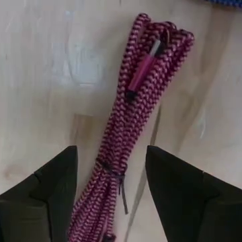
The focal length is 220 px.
Query: What is the separation between the fingertips and the maroon strip at (126,128) in cm? Number only.
Result: 1.6
